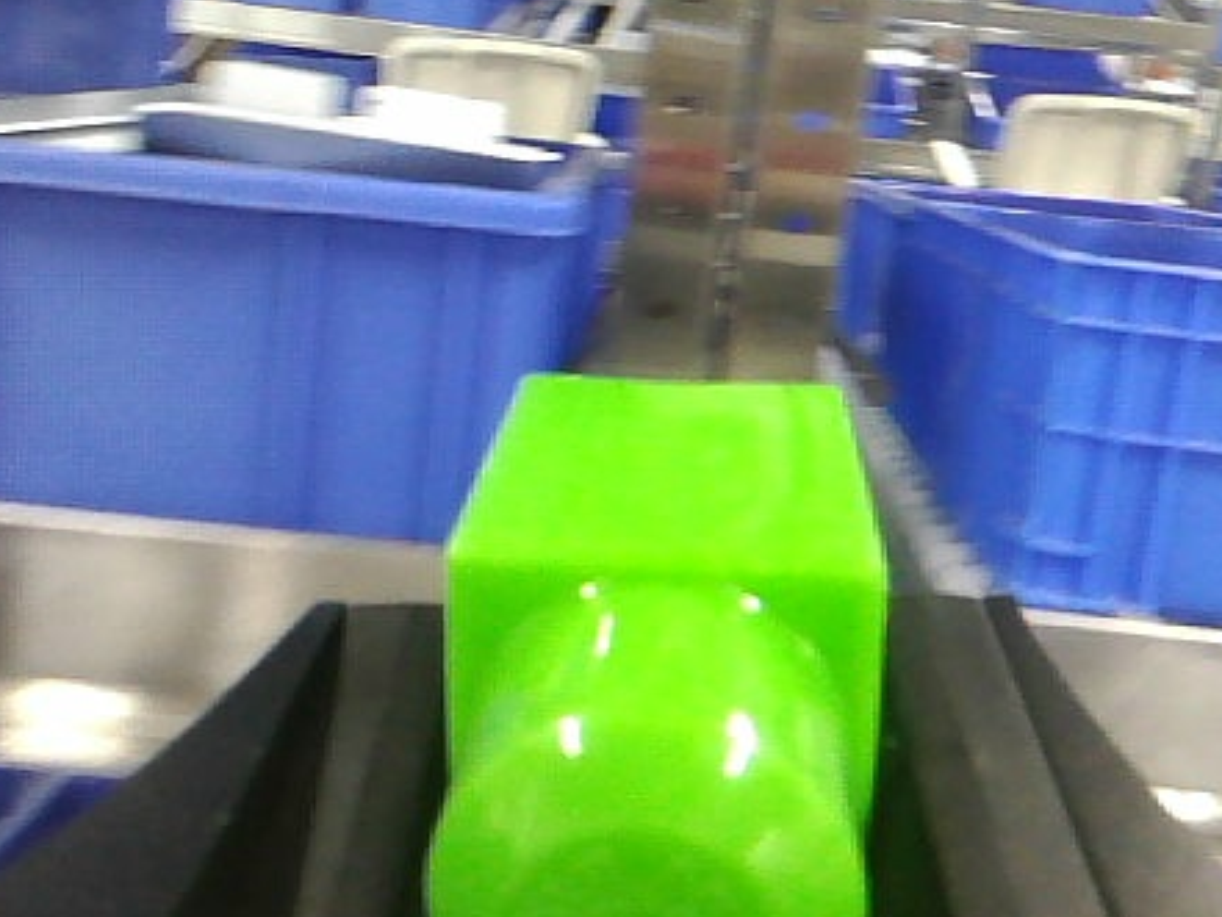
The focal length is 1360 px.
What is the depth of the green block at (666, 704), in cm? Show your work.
True size: about 3.0 cm
Edges: (449, 692), (875, 717)
Size in pixels = sqrt((875 - 449)^2 + (717 - 692)^2) = 427 px
Distance = focal length * true size / size in pixels = 1360 * 3.0 / 427 = 9.6 cm
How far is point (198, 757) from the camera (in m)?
0.085
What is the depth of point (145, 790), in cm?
8.1
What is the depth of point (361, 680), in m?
0.103
